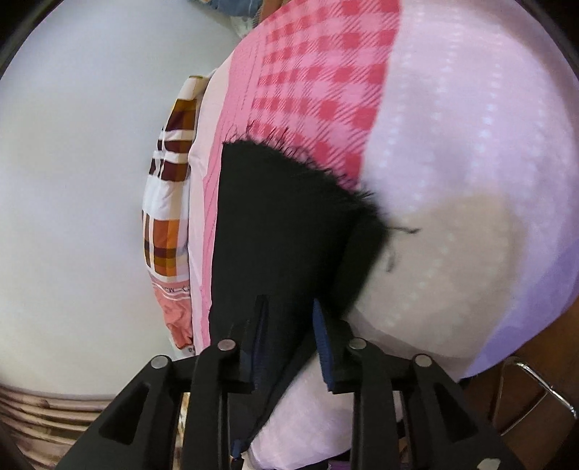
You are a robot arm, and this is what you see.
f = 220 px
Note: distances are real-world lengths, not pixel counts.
- pixel column 387, row 290 → pixel column 294, row 172 length: 4 inches
- pixel column 181, row 353 depth value: 31 inches
- pixel column 119, row 159 distance from the pants located at column 274, row 216: 26 inches
- more remote of the pants located at column 274, row 216 and pixel column 252, row 133: pixel column 252, row 133
- pixel column 116, row 212 depth value: 22 inches
- distance from pixel column 252, row 133 to pixel column 181, row 353: 36 inches
